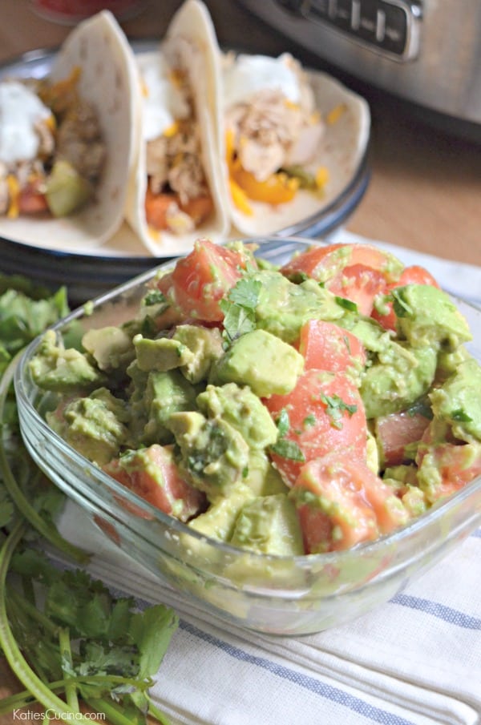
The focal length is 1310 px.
1. Measure how far the flour tortilla at (329, 155) and the yellow pepper slice at (267, 187) are from each other. Give it in centimetres. Reply in plain English.
roughly 4.5 centimeters
2. Measure how far the taco at (285, 139) and the diced tomato at (349, 271) are from each other. Give it in centimetres. Reply in plain English.
roughly 24.5 centimeters
3. Measure how far the cilantro sprig at (240, 308) and the avocado chunk at (260, 364) are from each other. Give it in centimetres. Reply in plain English.
roughly 2.6 centimeters
4. How broad is the avocado chunk at (260, 364)? Give it in centimetres. Reply in plain English.
The avocado chunk at (260, 364): about 2.3 centimeters.
5. Quick check: width of the taco at (285, 139)? Give it in centimetres. Reply in plain English.
Roughly 8.0 centimeters.
6. From the image, estimate how long the diced tomato at (349, 271) really is. Give it in centimetres. Reply in plain English.
Best guess, 4.2 centimeters.
